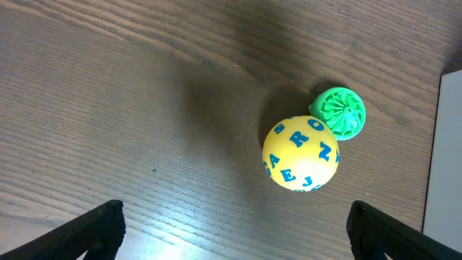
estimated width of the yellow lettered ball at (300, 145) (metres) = 0.06
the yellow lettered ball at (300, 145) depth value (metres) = 0.18
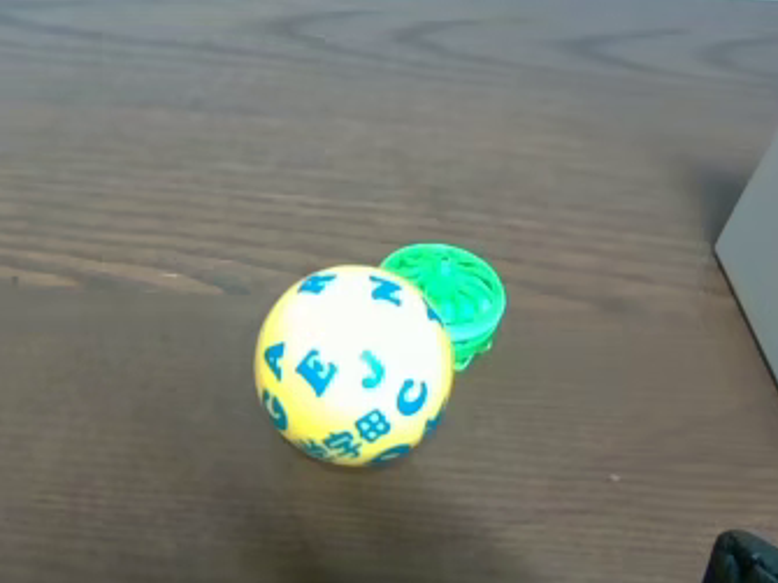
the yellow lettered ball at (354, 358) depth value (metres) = 0.22
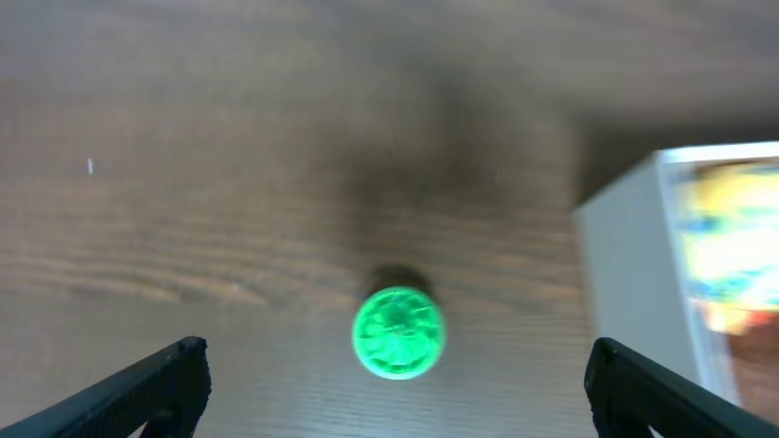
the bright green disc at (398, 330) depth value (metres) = 0.23
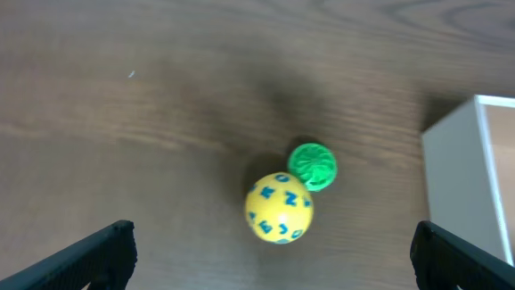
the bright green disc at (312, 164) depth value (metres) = 0.31
